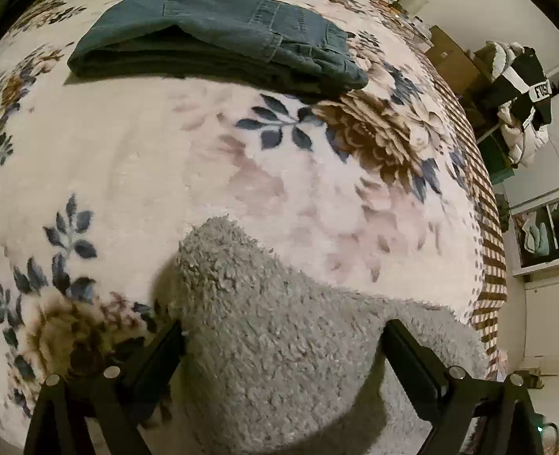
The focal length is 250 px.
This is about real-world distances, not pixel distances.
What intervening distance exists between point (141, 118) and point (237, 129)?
0.087 meters

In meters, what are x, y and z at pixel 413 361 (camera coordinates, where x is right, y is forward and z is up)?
(0.052, 0.073, -0.051)

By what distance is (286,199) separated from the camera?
0.199 m

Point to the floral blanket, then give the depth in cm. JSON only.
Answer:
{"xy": [122, 159], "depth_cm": 15.9}

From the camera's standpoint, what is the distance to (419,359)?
0.233ft

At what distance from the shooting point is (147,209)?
16.0 centimetres

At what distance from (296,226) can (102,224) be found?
0.502 ft

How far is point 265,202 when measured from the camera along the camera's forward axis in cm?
19.3

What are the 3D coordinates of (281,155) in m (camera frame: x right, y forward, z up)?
(0.002, 0.207, 0.063)

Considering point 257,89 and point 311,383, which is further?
point 257,89

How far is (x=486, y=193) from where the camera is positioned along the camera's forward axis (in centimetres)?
37.1

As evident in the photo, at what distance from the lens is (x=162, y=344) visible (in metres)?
0.082

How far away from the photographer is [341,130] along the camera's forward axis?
0.790 feet

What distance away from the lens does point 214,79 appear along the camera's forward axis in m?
0.205

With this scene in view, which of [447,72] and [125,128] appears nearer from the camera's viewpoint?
[125,128]

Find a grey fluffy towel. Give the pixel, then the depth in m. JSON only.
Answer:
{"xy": [281, 350], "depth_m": 0.088}

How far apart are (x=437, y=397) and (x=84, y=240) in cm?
22.0

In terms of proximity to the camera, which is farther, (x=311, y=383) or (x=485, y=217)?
(x=485, y=217)

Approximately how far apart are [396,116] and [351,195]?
0.178 metres
